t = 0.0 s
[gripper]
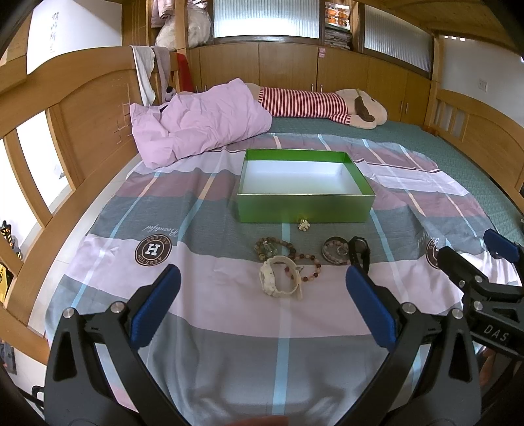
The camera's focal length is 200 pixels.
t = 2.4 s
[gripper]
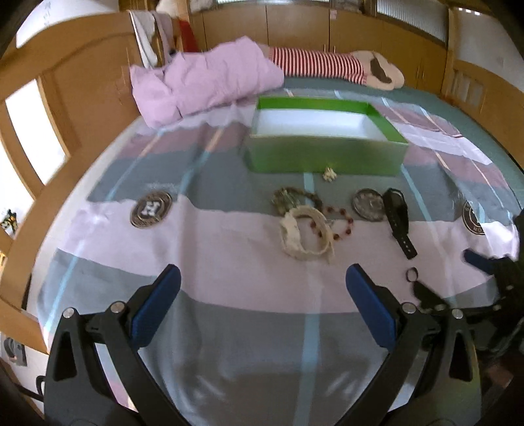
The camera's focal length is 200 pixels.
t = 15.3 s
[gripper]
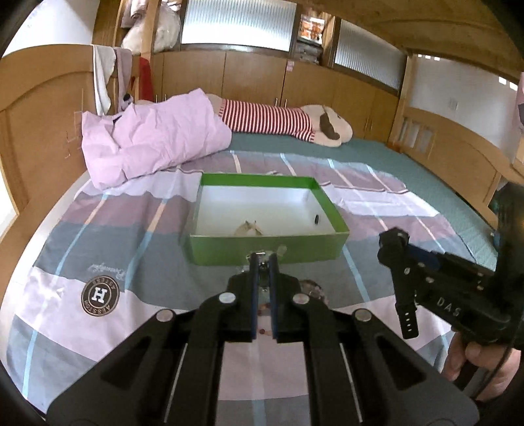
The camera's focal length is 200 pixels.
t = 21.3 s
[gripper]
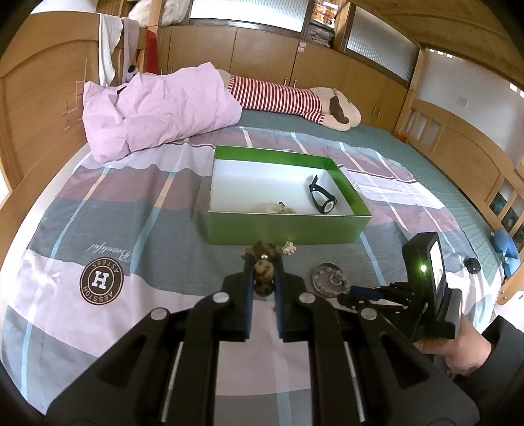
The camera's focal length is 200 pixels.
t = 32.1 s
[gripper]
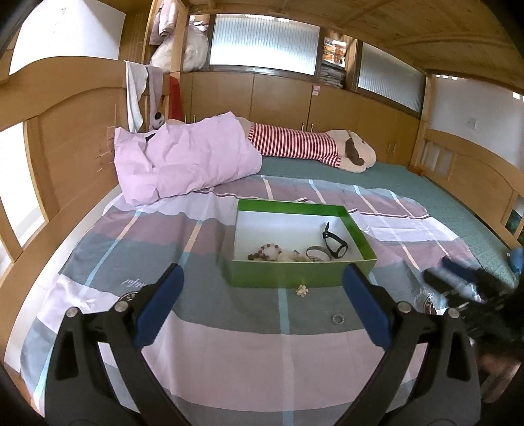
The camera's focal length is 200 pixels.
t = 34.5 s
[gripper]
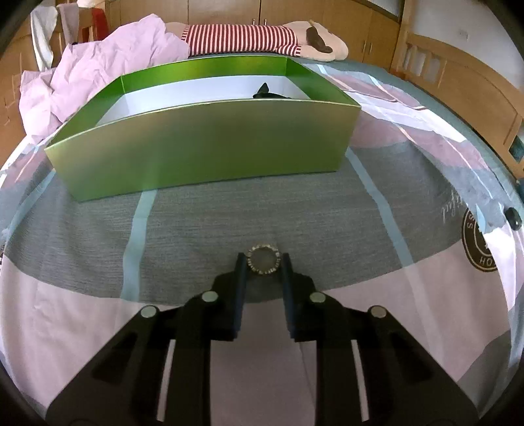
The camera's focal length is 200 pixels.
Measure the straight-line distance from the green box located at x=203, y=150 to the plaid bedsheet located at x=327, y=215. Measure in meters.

Approx. 0.107m

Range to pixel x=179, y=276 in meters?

Approx. 0.114m

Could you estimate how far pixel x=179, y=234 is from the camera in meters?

Approx. 0.134m

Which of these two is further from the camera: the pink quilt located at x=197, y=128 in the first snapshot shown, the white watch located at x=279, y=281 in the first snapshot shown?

The pink quilt

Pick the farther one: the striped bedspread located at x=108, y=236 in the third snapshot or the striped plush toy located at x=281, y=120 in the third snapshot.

The striped plush toy

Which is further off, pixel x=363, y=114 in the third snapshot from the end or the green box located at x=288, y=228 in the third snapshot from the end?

Pixel x=363, y=114 in the third snapshot from the end

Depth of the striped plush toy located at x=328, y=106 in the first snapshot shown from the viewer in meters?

Approx. 0.992m

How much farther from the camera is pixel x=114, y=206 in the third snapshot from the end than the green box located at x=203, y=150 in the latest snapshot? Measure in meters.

0.174m

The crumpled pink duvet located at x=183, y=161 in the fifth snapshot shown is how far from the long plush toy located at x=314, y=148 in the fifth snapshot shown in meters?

Approx. 0.738m

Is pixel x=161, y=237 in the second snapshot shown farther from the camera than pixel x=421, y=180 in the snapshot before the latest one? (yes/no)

No

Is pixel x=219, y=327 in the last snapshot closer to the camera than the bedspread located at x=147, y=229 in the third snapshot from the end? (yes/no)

Yes

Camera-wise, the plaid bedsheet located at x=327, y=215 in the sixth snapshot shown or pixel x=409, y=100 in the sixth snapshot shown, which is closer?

The plaid bedsheet located at x=327, y=215 in the sixth snapshot shown

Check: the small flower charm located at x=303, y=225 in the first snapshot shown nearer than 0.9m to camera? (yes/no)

Yes

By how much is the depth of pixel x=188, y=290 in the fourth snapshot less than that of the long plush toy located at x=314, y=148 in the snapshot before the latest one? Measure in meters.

0.824m

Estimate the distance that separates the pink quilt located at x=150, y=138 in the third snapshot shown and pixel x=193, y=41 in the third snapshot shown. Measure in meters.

Approx. 0.899m

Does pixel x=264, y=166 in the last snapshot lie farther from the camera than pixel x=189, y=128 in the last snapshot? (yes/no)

Yes

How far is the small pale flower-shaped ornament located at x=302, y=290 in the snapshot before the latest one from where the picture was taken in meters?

Approx. 0.338m

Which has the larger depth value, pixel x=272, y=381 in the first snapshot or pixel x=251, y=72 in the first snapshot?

Pixel x=251, y=72 in the first snapshot

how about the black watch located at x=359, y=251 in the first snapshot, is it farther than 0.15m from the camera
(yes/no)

Yes

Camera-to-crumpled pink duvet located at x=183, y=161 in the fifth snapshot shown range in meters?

Approx. 0.597m

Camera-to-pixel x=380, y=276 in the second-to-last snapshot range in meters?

Approx. 0.384m

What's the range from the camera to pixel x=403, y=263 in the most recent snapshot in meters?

Approx. 0.128m

